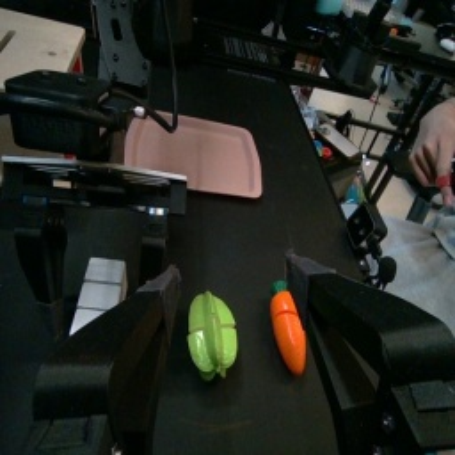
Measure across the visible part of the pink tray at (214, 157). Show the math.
Actual size ≈ 22.5 cm
Edge pixels: (127, 140), (260, 167)
Apparent size = sqrt((260 - 127)^2 + (167 - 140)^2) = 136 px
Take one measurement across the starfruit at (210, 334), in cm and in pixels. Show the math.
Actual size ≈ 4.9 cm
Edge pixels: (187, 339), (236, 330)
Apparent size = sqrt((236 - 187)^2 + (339 - 330)^2) = 50 px
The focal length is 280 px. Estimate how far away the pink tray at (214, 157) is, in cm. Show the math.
Depth = focal length * actual size / apparent size = 280 * 22.5 / 136 = 46.3 cm
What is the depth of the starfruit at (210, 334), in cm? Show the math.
Depth = focal length * actual size / apparent size = 280 * 4.9 / 50 = 27.4 cm
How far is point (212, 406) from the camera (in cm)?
27.9
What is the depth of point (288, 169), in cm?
51.9
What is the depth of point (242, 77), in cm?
68.2
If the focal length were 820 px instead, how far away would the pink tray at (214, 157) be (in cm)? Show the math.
Depth = focal length * actual size / apparent size = 820 * 22.5 / 136 = 135.7 cm
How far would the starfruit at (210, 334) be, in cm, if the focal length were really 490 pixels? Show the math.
Depth = focal length * actual size / apparent size = 490 * 4.9 / 50 = 48.0 cm
